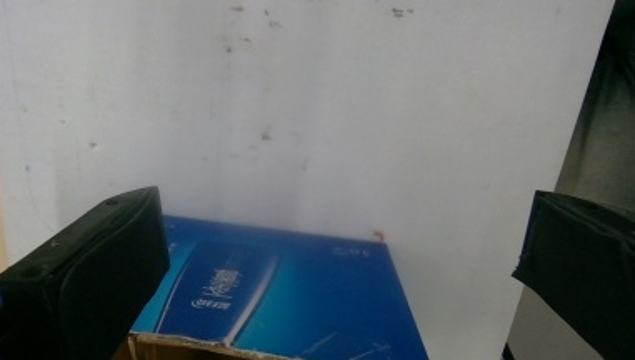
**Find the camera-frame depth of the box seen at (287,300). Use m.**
around 0.227 meters

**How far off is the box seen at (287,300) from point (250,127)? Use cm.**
around 15.2 centimeters

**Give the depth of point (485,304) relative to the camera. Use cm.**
around 35.2 centimeters

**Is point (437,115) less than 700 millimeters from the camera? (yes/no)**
yes

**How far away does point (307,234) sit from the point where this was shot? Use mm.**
around 331 millimeters

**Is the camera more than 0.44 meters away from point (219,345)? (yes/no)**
no

